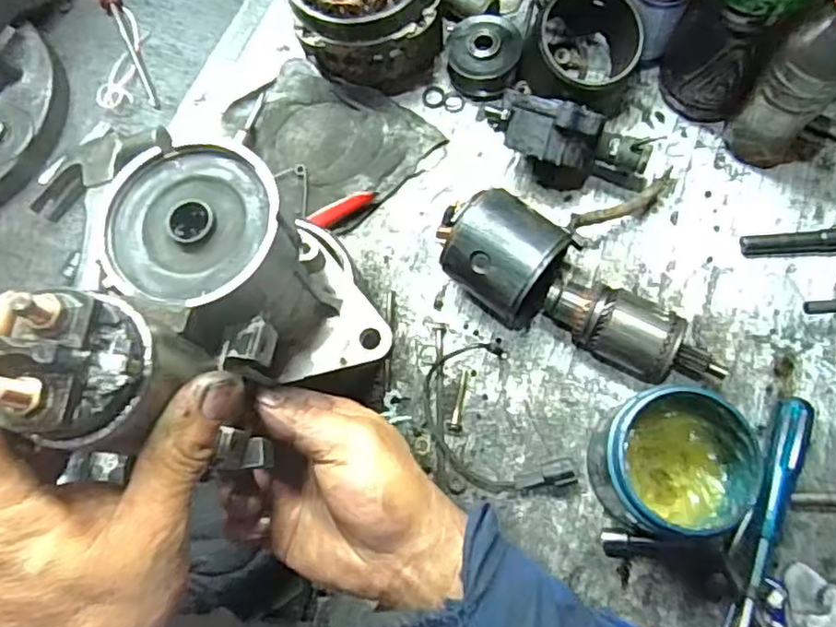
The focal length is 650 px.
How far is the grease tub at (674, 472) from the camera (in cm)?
43.5
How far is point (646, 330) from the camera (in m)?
0.468
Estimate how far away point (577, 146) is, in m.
0.506
